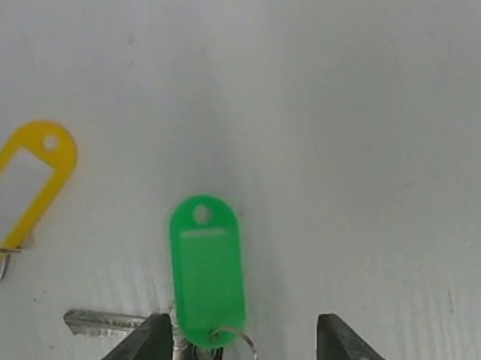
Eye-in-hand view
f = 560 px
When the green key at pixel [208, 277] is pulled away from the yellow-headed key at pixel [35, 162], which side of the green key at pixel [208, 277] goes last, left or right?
left
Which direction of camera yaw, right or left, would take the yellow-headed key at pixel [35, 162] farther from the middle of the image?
right
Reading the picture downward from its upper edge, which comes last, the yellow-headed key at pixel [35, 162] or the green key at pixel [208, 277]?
the green key
